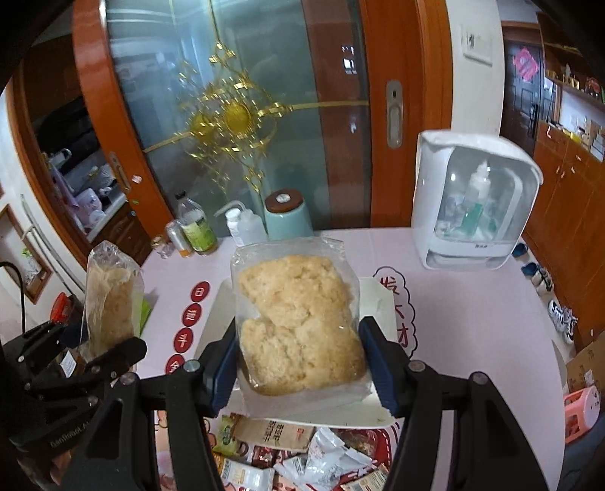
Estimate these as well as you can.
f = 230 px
Looking at this photo, what's the depth of the white cabinet seen at [473, 200]?
1: 9 cm 2: 35 cm 3: 67 cm 4: 18 cm
-> 2
Seen from the camera, which is farther off, the teal jar seen at [287, 219] or the spot at [184, 245]?
1: the spot at [184, 245] 2: the teal jar seen at [287, 219]
-> 1
In terms of distance to the camera, which is greater: the spot at [296, 355] or the spot at [424, 98]?
1: the spot at [424, 98] 2: the spot at [296, 355]
-> 1
What distance separates the white tray seen at [378, 298] from the camera?
1: 74 cm 2: 41 cm
-> 2
If I drew a straight line from the teal jar seen at [287, 219] to the spot at [424, 98], how long would it be?
1: 19 cm 2: 86 cm 3: 181 cm 4: 41 cm
-> 4
